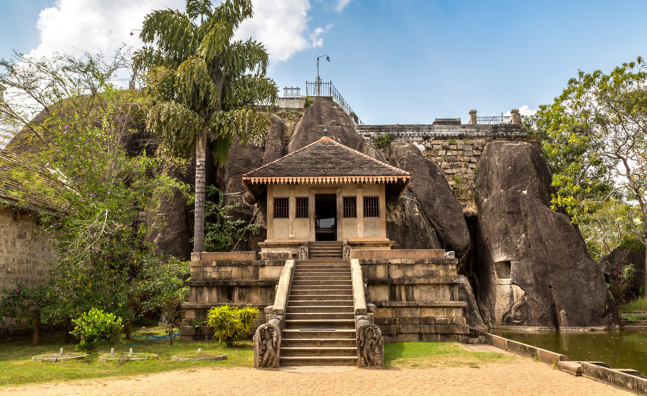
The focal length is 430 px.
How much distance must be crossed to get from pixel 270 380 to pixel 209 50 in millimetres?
11958

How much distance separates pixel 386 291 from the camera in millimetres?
11953

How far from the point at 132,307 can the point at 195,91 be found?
7848 millimetres

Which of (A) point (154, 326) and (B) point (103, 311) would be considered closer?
(B) point (103, 311)

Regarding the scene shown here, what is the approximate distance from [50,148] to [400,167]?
1532 centimetres

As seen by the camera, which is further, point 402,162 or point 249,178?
point 402,162

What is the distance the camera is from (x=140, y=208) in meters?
13.0

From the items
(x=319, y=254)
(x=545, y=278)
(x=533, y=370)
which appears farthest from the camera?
(x=545, y=278)

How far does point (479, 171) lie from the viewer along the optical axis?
23.6 meters

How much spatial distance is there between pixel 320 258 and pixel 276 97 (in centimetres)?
643

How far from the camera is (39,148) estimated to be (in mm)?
13242

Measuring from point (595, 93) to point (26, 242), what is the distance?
2263 cm

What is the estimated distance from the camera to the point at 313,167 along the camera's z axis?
53.0 ft

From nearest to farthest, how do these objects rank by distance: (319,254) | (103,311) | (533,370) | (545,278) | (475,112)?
(533,370) < (103,311) < (319,254) < (545,278) < (475,112)

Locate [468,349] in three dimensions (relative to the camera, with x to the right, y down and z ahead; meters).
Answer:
(3.56, 3.72, 10.56)

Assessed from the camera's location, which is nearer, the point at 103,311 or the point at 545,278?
the point at 103,311

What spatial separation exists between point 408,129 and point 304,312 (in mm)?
16526

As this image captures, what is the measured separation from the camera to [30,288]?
495 inches

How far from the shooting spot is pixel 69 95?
13.2m

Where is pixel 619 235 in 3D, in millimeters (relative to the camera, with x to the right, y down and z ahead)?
(15658, 1983, 22750)

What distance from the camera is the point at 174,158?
16656 millimetres

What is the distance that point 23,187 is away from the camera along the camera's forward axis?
481 inches

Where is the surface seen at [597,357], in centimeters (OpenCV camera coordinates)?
(731, 427, 1148)
